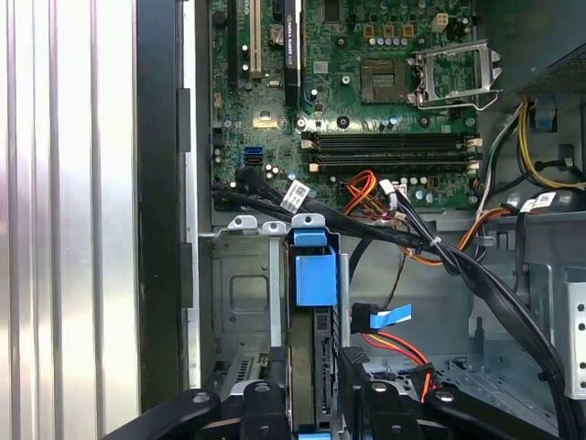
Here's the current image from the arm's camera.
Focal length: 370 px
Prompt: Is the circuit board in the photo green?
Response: Yes, the circuit board is green.

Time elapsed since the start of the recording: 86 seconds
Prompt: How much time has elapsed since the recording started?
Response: 86 seconds have elapsed since the recording started.

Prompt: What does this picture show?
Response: It shows the inside of an open desktop computer with a black robotic gripper at the bottom of the view.

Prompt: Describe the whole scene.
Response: An open computer case shows a green motherboard at the top, with bundles of black and coloured cables running down the right side. Below the board are metal drive bays with a bright blue part in the middle, and black gripper fingers reach in from the bottom edge. A shiny ribbed metal surface lies along the left.

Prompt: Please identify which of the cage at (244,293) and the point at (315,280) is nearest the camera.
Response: Going with the point at (315,280).

